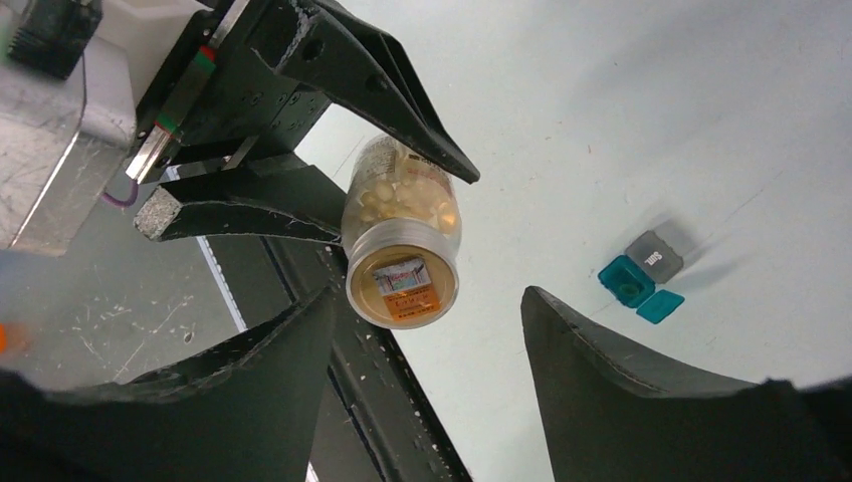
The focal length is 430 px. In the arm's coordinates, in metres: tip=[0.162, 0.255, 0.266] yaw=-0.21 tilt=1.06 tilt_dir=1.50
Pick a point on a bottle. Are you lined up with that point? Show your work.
Bottle: at (400, 228)
Going straight down, the gripper lands at: (429, 292)
Gap right in the image: about -0.008 m
Gap up in the image: about 0.022 m
Image right, in the arm's axes = (cos(yaw), sin(yaw)) = (cos(-0.21), sin(-0.21)) = (0.978, -0.208)
Image up, in the arm's axes = (-sin(yaw), cos(yaw)) = (0.208, 0.978)
Move = gap right * image right + gap up * image up = -0.008 * (0.978, -0.208) + 0.022 * (0.208, 0.978) = (-0.003, 0.023) m
Target = tip + move = (0.162, 0.255) + (-0.003, 0.023) = (0.159, 0.278) m
Length of the move = sqrt((-0.003)^2 + 0.023^2) = 0.023 m
Lined up (within 0.02 m)? 0.023 >= 0.02, so no
